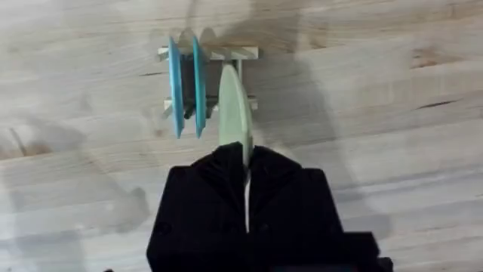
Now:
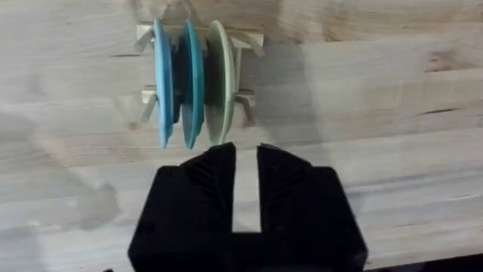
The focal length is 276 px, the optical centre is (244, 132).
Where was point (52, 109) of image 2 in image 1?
[96, 121]
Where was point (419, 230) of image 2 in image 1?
[447, 235]
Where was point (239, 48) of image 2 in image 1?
[239, 60]
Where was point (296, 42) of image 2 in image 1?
[288, 52]
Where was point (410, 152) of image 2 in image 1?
[416, 147]
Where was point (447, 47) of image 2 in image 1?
[427, 44]
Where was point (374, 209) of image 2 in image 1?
[391, 210]
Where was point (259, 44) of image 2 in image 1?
[255, 56]
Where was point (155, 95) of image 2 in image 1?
[171, 104]
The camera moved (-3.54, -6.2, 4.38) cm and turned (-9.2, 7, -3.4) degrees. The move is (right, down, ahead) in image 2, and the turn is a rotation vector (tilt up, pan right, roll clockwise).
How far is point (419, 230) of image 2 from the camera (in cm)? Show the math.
Same point in image 1: (447, 235)
Lens distortion: small
With the camera's turn undone = (447, 235) rotated by (9.2, -7, 3.4) degrees = (387, 191)
Shift in y = 191 - 230 = -39 px
Pixels from centre = 191 - 132 = 59 px
Depth = (focal length · move down - pixels from centre · move ahead) / shift = (276 · (-6.2) - 59 · 4.38) / (-39) = (-1711.2 - 258.42) / (-39) = -1969.62 / (-39) = 50.5 cm
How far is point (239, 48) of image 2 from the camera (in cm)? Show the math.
Same point in image 1: (239, 60)
Lens distortion: small
With the camera's turn undone = (239, 60) rotated by (9.2, -7, 3.4) degrees = (210, 8)
Shift in y = 8 - 48 = -40 px
Pixels from centre = 8 - 132 = -124 px
Depth = (focal length · move down - pixels from centre · move ahead) / shift = (276 · (-6.2) - (-124) · 4.38) / (-40) = (-1711.2 - (-543.12)) / (-40) = -1168.08 / (-40) = 29.2 cm
